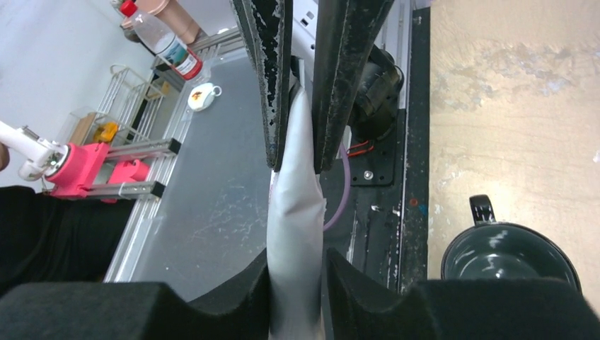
Input: What distance separates the point at (117, 78) from the camera?
1: 244 cm 2: 408 cm
Output: 1
Input: From the camera, how far is the point at (568, 194)?
1: 20 cm 2: 33 cm
Output: 2
Input: What's the camera's distance to the point at (389, 139)?
1: 94 cm 2: 46 cm
Output: 2
Input: What's the distance from my viewpoint to the point at (36, 88)?
1: 427 cm 2: 201 cm 3: 95 cm 4: 45 cm
Output: 2
Input: What is the distance between the point at (36, 88) and the point at (117, 78), measured point to point?
1: 239 cm 2: 55 cm 3: 115 cm
Output: 2
Input: the depth at the point at (94, 245)?
1: 78 cm 2: 158 cm
Output: 1
